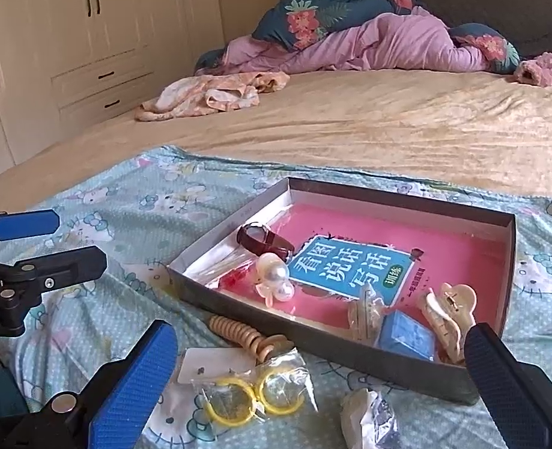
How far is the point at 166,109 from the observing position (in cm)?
118.2

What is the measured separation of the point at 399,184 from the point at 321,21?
46.22 inches

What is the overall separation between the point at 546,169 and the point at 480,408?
0.493 m

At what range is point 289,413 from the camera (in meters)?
0.247

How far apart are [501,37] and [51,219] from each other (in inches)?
64.41

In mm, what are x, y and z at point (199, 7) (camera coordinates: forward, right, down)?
(2576, -669, -1740)

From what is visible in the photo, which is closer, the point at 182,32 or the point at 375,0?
the point at 375,0

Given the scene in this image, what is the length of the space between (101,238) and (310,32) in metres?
1.268

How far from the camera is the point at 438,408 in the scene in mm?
222

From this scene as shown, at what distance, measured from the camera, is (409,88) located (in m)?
1.085

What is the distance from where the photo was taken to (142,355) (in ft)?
0.318

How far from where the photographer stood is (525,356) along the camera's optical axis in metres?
0.231

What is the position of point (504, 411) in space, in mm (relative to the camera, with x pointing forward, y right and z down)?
(74, 59, 50)

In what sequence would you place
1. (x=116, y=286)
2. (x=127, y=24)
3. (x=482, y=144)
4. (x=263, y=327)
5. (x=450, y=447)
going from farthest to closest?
(x=127, y=24) > (x=482, y=144) > (x=116, y=286) > (x=263, y=327) > (x=450, y=447)

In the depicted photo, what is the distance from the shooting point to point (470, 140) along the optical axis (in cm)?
63.6

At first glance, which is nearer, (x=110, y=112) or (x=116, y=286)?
(x=116, y=286)

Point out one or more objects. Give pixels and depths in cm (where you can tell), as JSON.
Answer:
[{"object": "crumpled clear packet", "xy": [375, 438]}, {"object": "bag", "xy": [252, 393], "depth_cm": 24.6}, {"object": "shallow grey box", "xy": [324, 342], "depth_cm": 26.3}]

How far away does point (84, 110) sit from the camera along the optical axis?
2.087 metres
